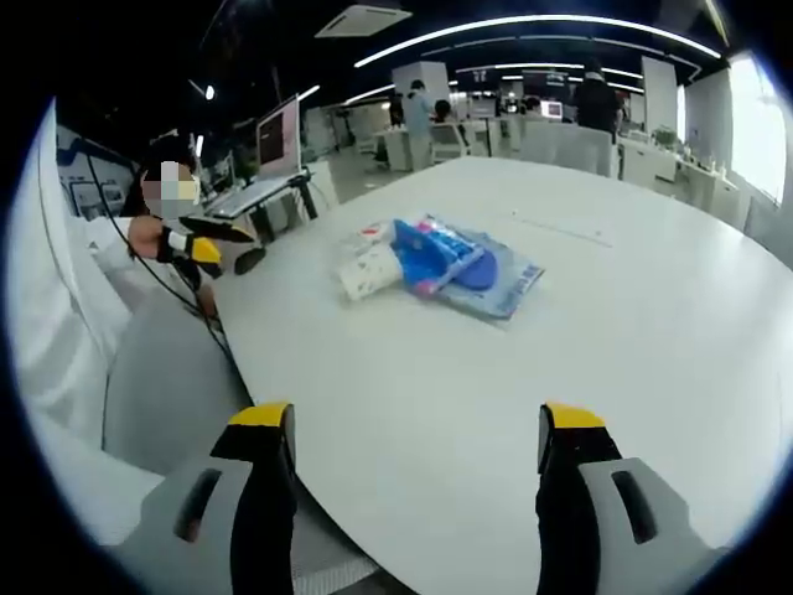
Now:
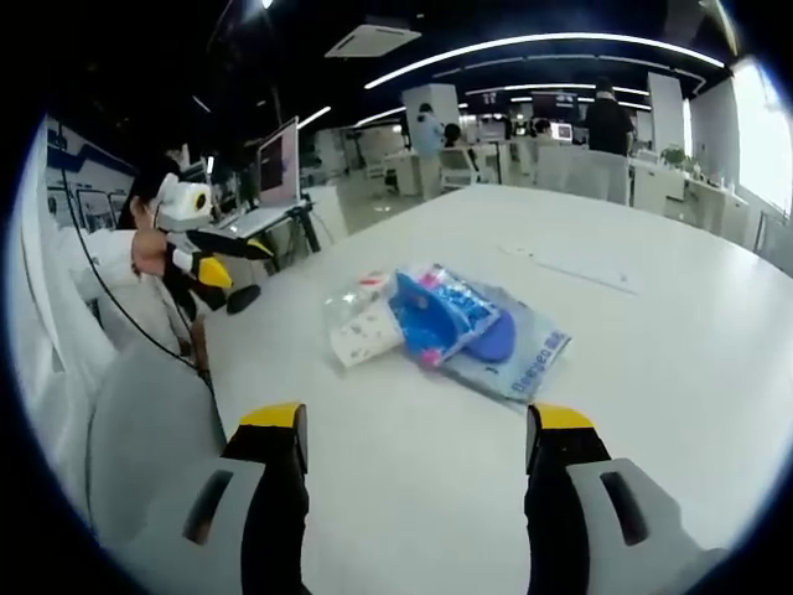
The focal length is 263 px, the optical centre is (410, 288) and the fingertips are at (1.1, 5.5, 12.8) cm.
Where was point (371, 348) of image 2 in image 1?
[374, 282]
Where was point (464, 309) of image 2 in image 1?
[453, 247]
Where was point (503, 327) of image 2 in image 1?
[487, 263]
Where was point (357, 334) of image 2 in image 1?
[363, 268]
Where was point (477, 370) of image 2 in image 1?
[466, 296]
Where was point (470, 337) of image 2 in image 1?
[459, 267]
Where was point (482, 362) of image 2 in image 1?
[470, 290]
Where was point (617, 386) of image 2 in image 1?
[589, 313]
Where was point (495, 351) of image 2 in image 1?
[480, 281]
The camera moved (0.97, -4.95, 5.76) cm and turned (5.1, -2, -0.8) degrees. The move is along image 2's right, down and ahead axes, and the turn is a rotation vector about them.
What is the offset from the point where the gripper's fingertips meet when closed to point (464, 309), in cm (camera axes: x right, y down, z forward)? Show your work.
Match in image 1: (453, 247)
Lens distortion: small
Without the rotation = (453, 247) rotated by (-5.1, 2, 0.8) degrees = (462, 271)
Shift in y = 271 - 309 = -38 px
Pixels from centre = 271 - 288 = -17 px
Depth = (focal length * move down - pixels from centre * move ahead) / shift = (263 * (-4.95) - (-17) * 5.76) / (-38) = (-1301.85 - (-97.92)) / (-38) = -1203.93 / (-38) = 31.7 cm
Right of the camera = (x - centre x) * depth / focal length = (464 - 410) * 31.7 / 263 = 6.5 cm
Down from the camera = (y - centre y) * depth / focal length = (309 - 288) * 31.7 / 263 = 2.5 cm
Offset = (right, down, depth) - fingertips = (6.5, 2.5, 31.7) - (1.1, 5.5, 12.8) = (5.4, -3.0, 18.9) cm
Between the fingers? no
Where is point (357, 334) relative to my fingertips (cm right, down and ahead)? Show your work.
Match in image 1: (363, 268)
Lens distortion: small
Without the rotation = (363, 268) rotated by (-5.1, 2, 0.8) degrees = (373, 291)
Shift in y = 291 - 334 = -43 px
Pixels from centre = 291 - 288 = 3 px
Depth = (focal length * move down - pixels from centre * move ahead) / shift = (263 * (-4.95) - 3 * 5.76) / (-43) = (-1301.85 - 17.28) / (-43) = -1319.13 / (-43) = 30.7 cm
Right of the camera = (x - centre x) * depth / focal length = (357 - 410) * 30.7 / 263 = -6.2 cm
Down from the camera = (y - centre y) * depth / focal length = (334 - 288) * 30.7 / 263 = 5.4 cm
Offset = (right, down, depth) - fingertips = (-6.2, 5.4, 30.7) - (1.1, 5.5, 12.8) = (-7.3, -0.1, 17.9) cm
Between the fingers? no
